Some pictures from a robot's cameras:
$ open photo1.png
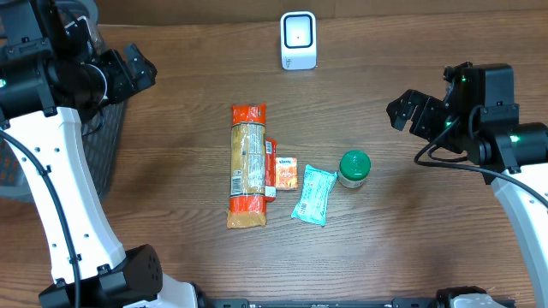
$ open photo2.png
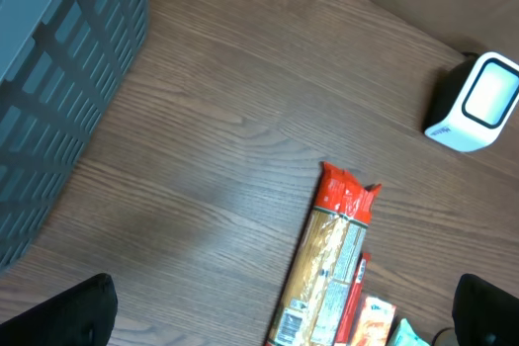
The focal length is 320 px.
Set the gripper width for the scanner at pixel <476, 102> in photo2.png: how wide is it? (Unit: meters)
0.114
